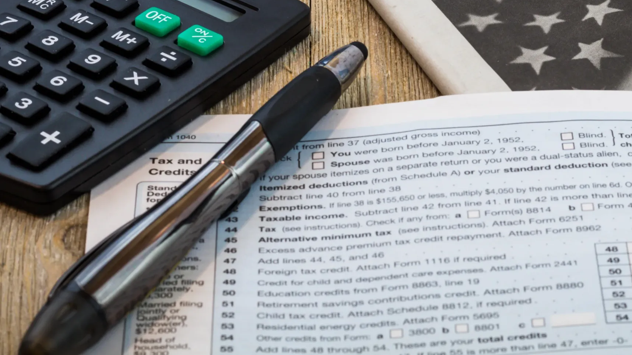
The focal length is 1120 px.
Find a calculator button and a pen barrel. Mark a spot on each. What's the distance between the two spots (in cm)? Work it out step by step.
Calculator button: at (51, 141), depth ≈ 30.9 cm
Pen barrel: at (173, 225), depth ≈ 29.3 cm
Difference in the image plane ≈ 4.3 cm
Depth difference = 30.9 − 29.3 = 1.6 cm
Distance = √(difference in the image plane² + depth difference²) = √(4.3² + 1.6²) = 4.6 cm
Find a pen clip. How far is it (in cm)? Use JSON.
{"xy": [86, 259], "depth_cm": 29.0}
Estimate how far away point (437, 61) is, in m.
0.354
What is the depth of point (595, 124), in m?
0.331
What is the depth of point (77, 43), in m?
0.340
